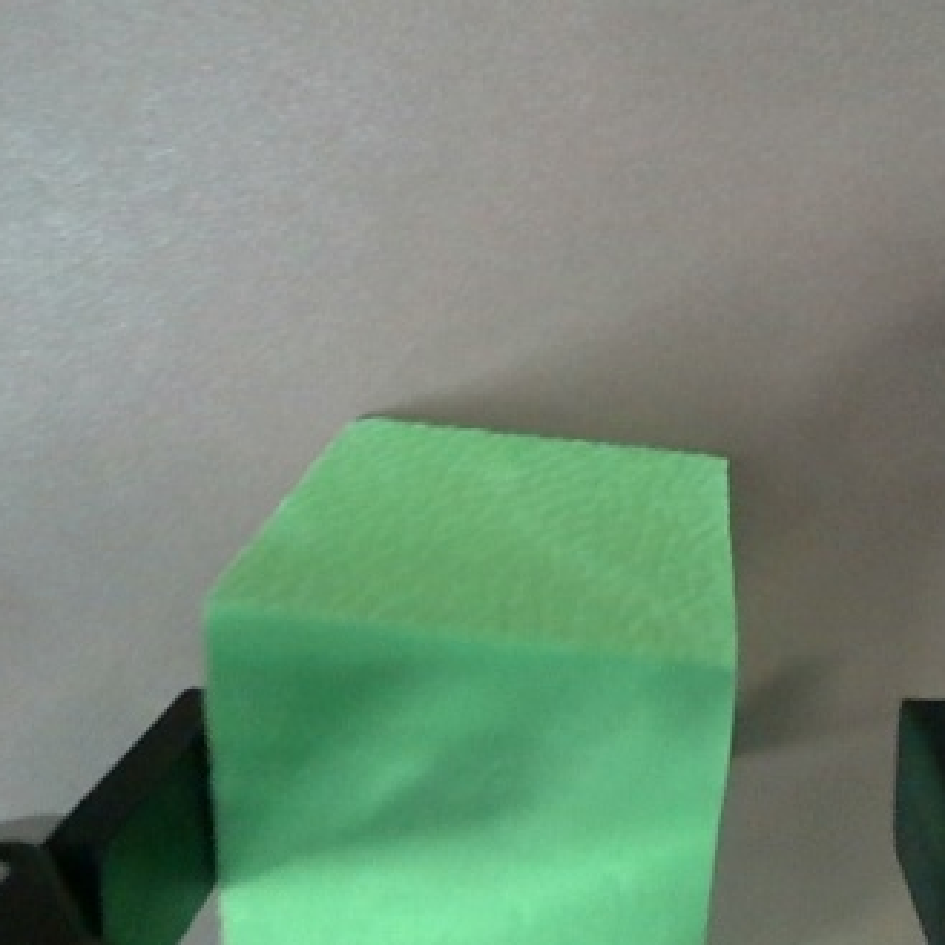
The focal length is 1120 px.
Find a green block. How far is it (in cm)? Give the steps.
Position in the image: (469, 702)
Edge pixels: (208, 715), (731, 715)
Apparent size = 731 - 208 = 523 px
True size: about 5.8 cm
Distance = focal length * true size / apparent size = 1120 * 5.8 / 523 = 12.4 cm
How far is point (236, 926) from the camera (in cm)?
13.1
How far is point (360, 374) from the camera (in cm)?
17.6
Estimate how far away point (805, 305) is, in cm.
17.1
